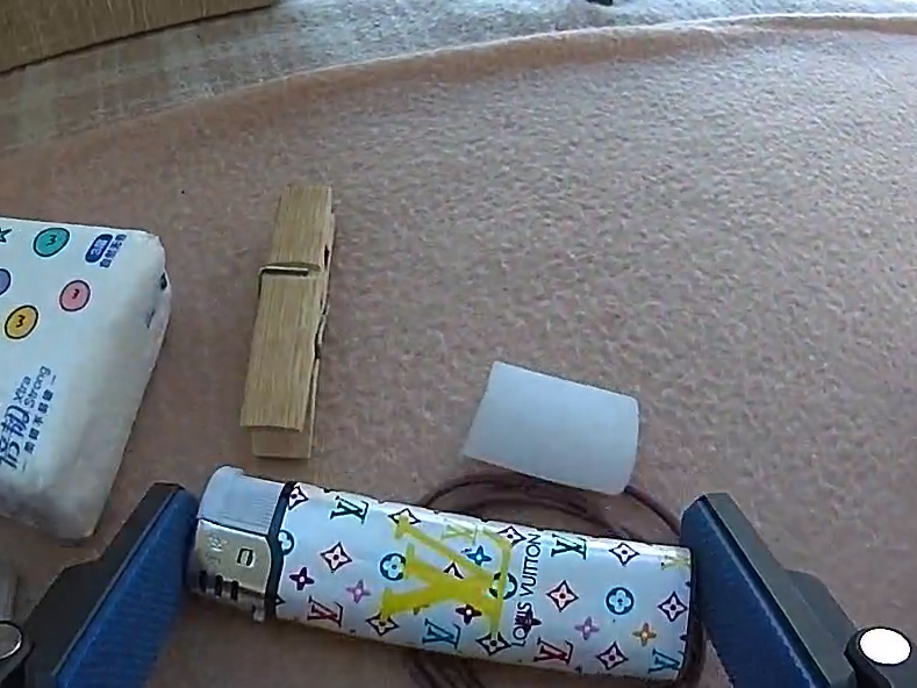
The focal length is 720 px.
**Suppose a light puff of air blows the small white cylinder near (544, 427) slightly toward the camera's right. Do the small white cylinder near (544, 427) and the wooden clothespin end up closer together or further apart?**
Further apart

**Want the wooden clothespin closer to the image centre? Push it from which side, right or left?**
Left

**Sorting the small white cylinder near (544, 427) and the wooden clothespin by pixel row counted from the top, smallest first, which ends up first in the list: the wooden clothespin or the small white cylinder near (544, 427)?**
The wooden clothespin

